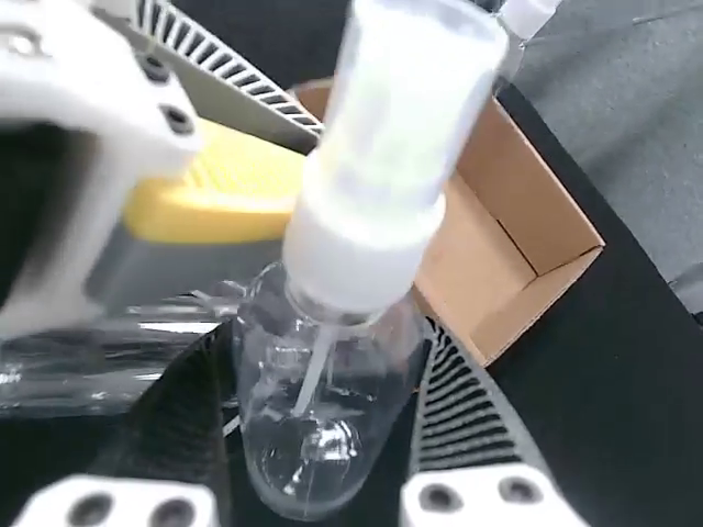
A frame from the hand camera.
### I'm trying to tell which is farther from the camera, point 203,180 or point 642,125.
point 642,125

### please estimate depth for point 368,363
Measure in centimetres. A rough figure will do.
10

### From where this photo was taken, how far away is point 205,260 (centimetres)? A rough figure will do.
8

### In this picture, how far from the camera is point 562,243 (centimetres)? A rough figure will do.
33

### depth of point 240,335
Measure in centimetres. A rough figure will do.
11

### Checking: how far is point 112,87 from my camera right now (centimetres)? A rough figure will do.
6

